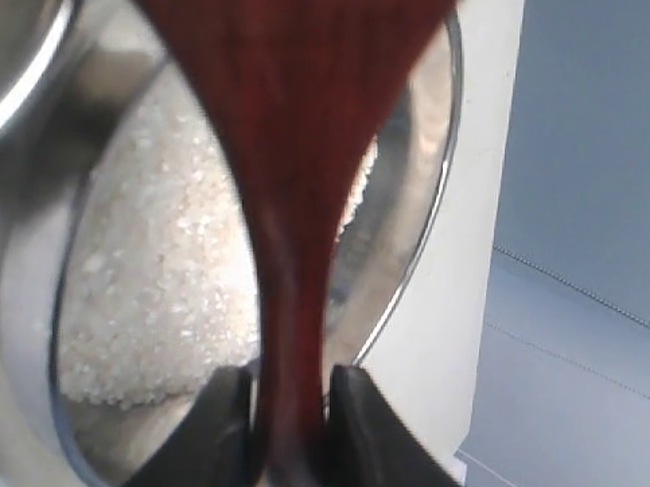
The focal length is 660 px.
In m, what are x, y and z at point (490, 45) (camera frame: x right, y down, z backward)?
(0.087, -0.105, -0.355)

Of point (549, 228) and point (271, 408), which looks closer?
point (271, 408)

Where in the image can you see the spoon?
[291, 144]

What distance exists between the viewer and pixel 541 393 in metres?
1.100

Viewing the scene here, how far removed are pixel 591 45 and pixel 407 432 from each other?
664 millimetres

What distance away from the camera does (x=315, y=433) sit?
0.351 ft

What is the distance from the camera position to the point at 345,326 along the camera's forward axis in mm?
208

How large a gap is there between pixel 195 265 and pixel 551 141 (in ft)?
2.256

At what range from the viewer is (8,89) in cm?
7.3

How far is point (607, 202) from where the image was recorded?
78.7 cm

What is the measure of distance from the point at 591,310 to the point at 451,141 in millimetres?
797

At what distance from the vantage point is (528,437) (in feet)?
3.959

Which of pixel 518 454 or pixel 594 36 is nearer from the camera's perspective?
pixel 594 36

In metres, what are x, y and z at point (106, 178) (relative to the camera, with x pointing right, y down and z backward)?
(-0.040, -0.012, -0.120)

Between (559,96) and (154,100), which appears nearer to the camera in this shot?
(154,100)

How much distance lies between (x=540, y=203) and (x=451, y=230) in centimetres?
47.2

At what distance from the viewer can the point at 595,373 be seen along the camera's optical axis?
3.242 feet

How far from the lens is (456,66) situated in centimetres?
17.9
